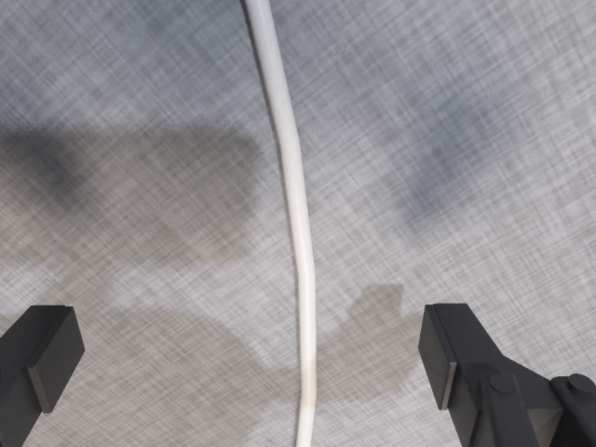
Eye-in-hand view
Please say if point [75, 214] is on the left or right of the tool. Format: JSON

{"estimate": "left"}

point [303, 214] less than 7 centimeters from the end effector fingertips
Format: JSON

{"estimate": true}

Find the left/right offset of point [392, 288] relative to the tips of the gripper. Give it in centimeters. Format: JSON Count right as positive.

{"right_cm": 4.2}

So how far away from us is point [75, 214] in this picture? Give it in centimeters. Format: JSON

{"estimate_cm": 14.0}

